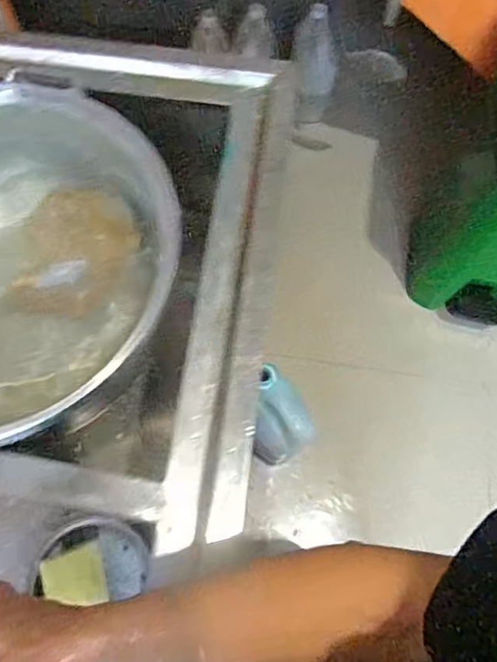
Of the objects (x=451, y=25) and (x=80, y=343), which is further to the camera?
(x=451, y=25)

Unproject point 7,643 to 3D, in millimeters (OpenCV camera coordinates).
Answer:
(-171, 219, 394)

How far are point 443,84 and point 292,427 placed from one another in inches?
32.62

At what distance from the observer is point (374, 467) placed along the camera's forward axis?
6.000 ft

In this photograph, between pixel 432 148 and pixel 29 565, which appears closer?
pixel 29 565

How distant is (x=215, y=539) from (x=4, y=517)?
1.298 feet

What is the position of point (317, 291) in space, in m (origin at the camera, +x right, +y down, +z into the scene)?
(0.221, -0.133, 1.805)

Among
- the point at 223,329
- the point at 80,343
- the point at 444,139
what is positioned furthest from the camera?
the point at 444,139

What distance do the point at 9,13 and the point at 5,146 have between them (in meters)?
0.714

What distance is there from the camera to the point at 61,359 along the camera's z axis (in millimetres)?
723

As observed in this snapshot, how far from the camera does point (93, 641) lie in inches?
15.40

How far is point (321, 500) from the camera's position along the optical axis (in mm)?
1374

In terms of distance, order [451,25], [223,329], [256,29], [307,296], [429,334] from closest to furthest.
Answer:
[223,329]
[451,25]
[256,29]
[429,334]
[307,296]

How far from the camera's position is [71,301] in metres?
0.726

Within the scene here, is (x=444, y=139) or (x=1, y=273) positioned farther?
(x=444, y=139)

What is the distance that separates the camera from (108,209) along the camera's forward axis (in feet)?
2.420

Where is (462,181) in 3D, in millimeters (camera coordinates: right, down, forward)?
(511, -365, 1338)

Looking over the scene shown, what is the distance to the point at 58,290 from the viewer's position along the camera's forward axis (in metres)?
0.718

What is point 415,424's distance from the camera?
171.5 cm

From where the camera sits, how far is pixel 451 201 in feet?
4.539

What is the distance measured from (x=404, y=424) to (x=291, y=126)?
964mm

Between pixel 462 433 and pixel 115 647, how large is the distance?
1.392 m

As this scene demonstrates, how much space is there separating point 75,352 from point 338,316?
46.62 inches
